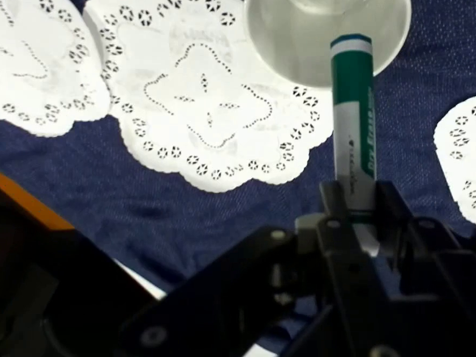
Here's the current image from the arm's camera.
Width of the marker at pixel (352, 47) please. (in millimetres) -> ~17 millimetres.
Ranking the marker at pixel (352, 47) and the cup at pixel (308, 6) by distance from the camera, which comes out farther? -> The cup.
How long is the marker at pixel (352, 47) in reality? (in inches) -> ~3.2 inches.
